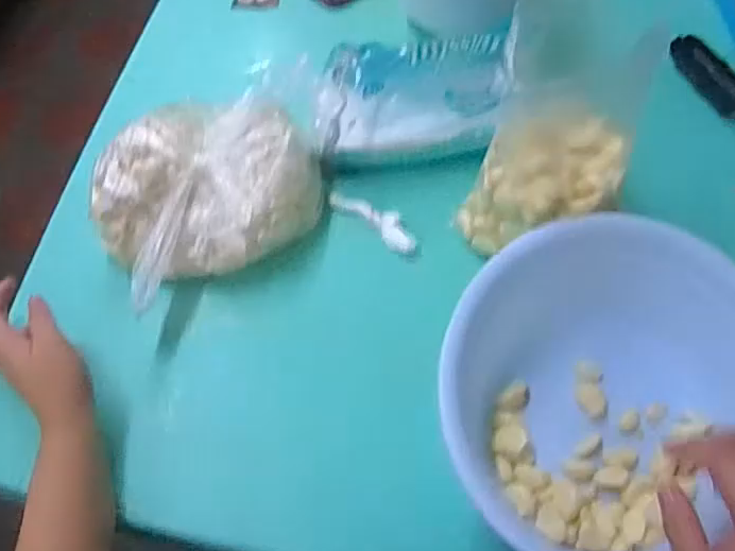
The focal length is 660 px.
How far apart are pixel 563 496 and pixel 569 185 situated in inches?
8.64

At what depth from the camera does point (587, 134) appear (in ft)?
1.60

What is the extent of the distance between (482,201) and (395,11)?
32.7 cm

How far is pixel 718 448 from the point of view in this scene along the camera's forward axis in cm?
30.4

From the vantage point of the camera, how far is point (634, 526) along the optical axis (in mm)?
391

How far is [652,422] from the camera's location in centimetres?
44.8

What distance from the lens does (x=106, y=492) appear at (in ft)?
1.35

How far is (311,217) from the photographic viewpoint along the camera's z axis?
0.55 m

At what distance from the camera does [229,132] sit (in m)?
0.55

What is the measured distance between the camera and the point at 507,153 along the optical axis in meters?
0.47

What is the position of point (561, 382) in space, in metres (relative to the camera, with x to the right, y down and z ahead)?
(0.148, 0.080, 0.474)

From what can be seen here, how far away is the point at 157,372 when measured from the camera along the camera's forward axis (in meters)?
0.50

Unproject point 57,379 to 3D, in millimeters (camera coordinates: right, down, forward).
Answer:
(-213, 75, 414)

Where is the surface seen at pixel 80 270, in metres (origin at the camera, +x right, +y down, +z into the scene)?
(-0.255, -0.003, 0.545)
